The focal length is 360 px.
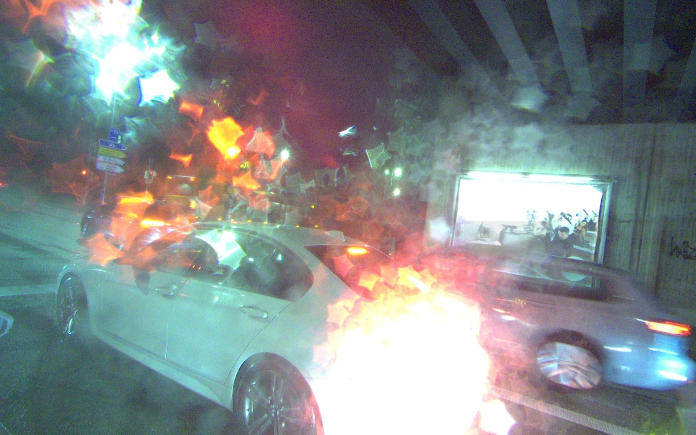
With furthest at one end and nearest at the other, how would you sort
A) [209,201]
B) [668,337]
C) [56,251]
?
1. [209,201]
2. [56,251]
3. [668,337]

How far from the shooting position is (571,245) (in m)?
9.32

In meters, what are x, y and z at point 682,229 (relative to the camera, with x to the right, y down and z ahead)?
(7.79, 0.05, 8.37)

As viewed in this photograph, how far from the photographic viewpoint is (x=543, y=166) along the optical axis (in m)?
9.85

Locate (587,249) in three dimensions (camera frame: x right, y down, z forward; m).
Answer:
(6.11, 0.54, 9.19)

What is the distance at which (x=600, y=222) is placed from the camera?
9061 millimetres

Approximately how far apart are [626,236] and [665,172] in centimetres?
168

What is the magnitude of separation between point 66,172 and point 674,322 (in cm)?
5912

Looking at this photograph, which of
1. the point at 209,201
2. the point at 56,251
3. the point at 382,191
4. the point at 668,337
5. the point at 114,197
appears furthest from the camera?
the point at 114,197

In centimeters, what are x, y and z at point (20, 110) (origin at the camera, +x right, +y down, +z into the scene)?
(-4866, -1665, 5280)

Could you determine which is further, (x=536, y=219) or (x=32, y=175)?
(x=32, y=175)

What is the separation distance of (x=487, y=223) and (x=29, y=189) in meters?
51.7

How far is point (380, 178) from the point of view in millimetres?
37966

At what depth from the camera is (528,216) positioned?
9.87 metres

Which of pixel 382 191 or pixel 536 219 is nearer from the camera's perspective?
pixel 536 219

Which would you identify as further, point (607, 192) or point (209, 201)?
point (209, 201)

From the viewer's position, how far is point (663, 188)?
859 cm

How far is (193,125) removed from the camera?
6841cm

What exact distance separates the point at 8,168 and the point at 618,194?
6454cm

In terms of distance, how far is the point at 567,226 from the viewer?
9417mm

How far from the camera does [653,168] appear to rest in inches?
344

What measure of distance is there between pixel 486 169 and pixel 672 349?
7.58 meters

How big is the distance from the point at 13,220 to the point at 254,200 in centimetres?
1693
